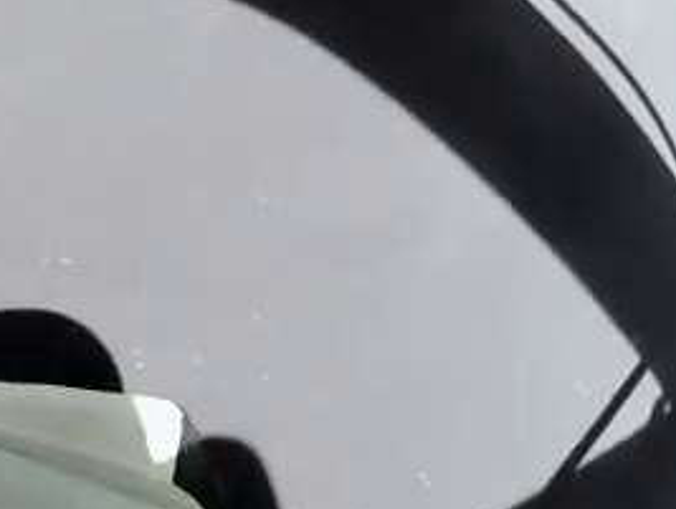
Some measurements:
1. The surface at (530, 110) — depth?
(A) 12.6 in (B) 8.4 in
B
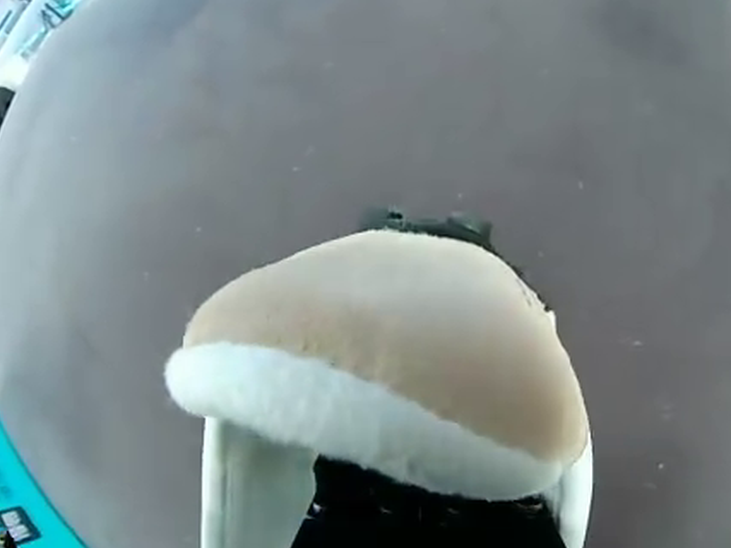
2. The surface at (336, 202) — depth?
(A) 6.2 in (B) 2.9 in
A
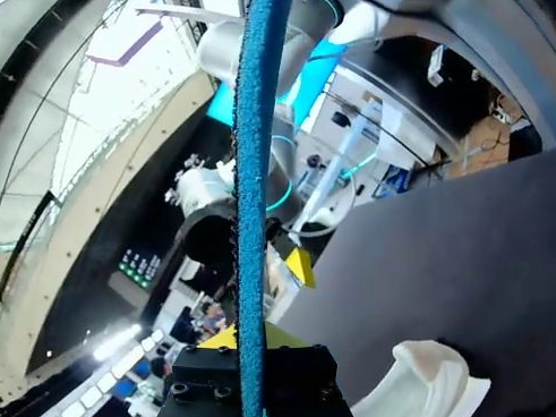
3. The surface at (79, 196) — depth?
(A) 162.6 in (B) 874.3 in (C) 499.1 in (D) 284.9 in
A
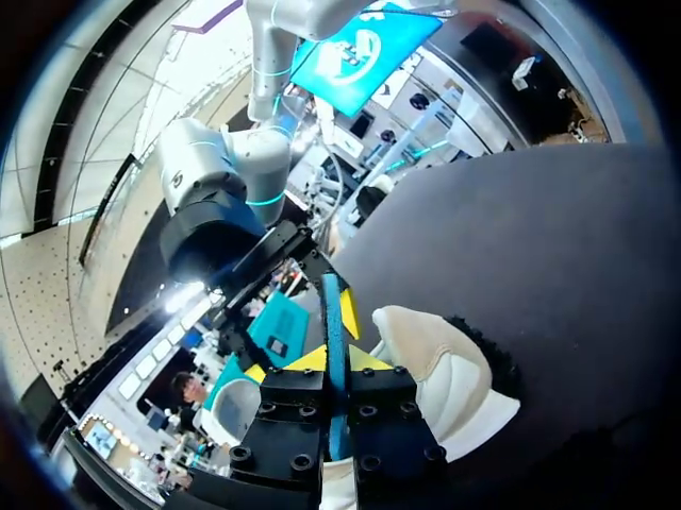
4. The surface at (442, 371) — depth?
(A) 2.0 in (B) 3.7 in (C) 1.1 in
B
